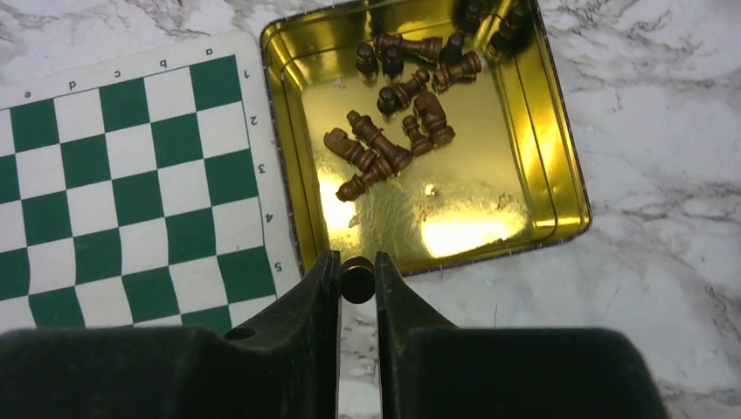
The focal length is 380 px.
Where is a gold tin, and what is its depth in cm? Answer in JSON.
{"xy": [485, 200], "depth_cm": 26.8}
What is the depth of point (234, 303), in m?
0.276
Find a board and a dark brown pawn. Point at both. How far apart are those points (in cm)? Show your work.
Board: pixel (148, 242), depth ≈ 28.2 cm
Dark brown pawn: pixel (394, 153), depth ≈ 25.9 cm
Difference across the image ≈ 19.4 cm
Depth difference = 28.2 - 25.9 = 2.3 cm
Distance = √(difference across the image² + depth difference²) = √(19.4² + 2.3²) = 19.5 cm
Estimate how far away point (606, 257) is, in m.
0.265
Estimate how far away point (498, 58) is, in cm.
27.4
